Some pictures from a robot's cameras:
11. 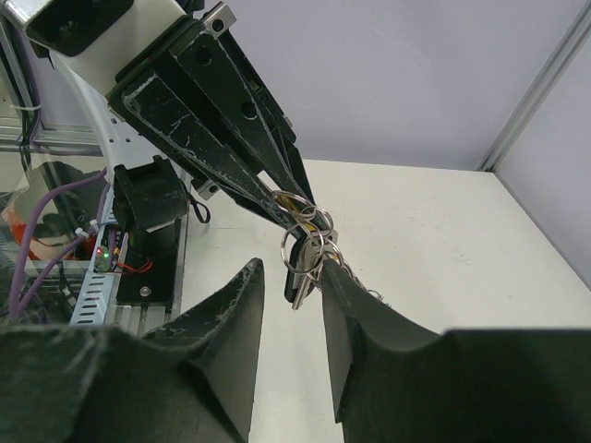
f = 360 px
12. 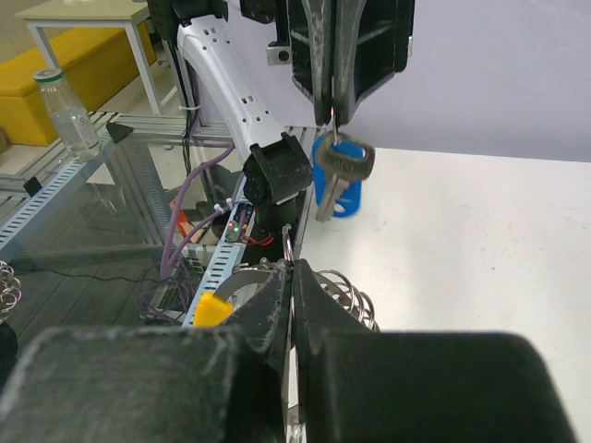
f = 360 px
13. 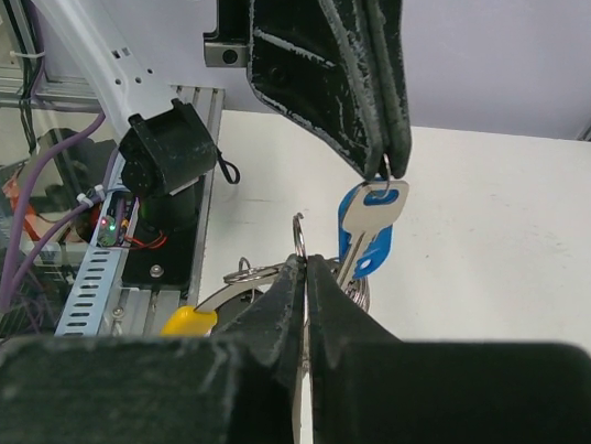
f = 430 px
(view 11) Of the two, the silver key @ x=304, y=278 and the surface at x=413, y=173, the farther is the surface at x=413, y=173.
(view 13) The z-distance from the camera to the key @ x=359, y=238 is 14.9cm.
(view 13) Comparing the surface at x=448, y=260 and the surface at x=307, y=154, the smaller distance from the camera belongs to the surface at x=448, y=260.
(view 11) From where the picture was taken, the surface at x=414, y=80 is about 72.8cm away.
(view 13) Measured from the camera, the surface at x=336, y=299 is 10.1cm away.
